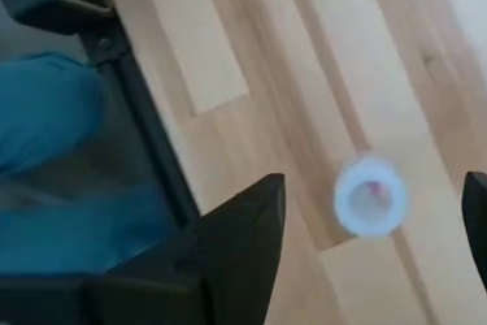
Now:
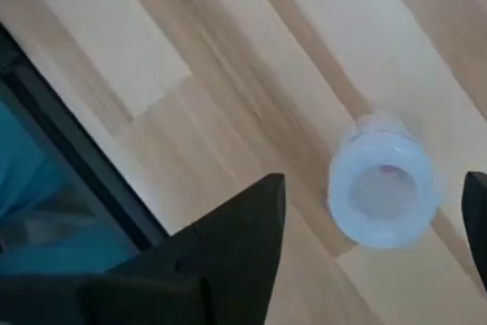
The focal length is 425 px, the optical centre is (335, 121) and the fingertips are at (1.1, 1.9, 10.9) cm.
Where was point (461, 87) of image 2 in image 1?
[437, 149]
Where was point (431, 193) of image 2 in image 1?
[402, 209]
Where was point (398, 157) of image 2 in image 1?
[386, 180]
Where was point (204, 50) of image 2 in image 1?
[262, 79]
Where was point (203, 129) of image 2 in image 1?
[245, 135]
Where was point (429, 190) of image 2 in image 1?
[400, 207]
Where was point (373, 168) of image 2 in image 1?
[368, 183]
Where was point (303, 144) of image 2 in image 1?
[316, 162]
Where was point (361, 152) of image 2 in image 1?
[363, 171]
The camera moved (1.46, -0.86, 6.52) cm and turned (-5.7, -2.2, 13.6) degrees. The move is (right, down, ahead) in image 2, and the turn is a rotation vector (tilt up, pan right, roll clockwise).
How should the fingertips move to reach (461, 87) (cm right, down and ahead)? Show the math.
Same point in image 1: (437, 149)
Lens distortion: small
Corrected for the turn = (437, 149) rotated by (5.7, 2.2, -13.6) degrees = (453, 80)
Disparity in x = 453 - 461 = -8 px, too small to triangulate
Estimated depth: about 17.4 cm
Right of the camera = (x - centre x) * depth / focal length = (461 - 335) * 17.4 / 425 = 5.2 cm
Down from the camera = (y - centre y) * depth / focal length = (87 - 121) * 17.4 / 425 = -1.4 cm
From the fingertips = (right, down, depth) - fingertips = (5.2, -1.4, 17.4) - (1.1, 1.9, 10.9) = (4.1, -3.3, 6.5) cm
Between the fingers? no
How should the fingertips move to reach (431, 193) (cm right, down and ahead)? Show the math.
Same point in image 1: (402, 209)
Lens distortion: small
Corrected for the turn = (402, 209) rotated by (5.7, 2.2, -13.6) degrees = (431, 147)
Disparity in y = 147 - 193 = -46 px
Pixels from centre = 147 - 121 = 26 px
Depth = (focal length * move down - pixels from centre * move ahead) / disparity = (425 * (-0.86) - 26 * 6.52) / (-46) = (-365.5 - 169.52) / (-46) = -535.02 / (-46) = 11.6 cm
Right of the camera = (x - centre x) * depth / focal length = (431 - 335) * 11.6 / 425 = 2.6 cm
Down from the camera = (y - centre y) * depth / focal length = (193 - 121) * 11.6 / 425 = 2.0 cm
From the fingertips = (right, down, depth) - fingertips = (2.6, 2.0, 11.6) - (1.1, 1.9, 10.9) = (1.5, 0.1, 0.7) cm
Between the fingers? maybe
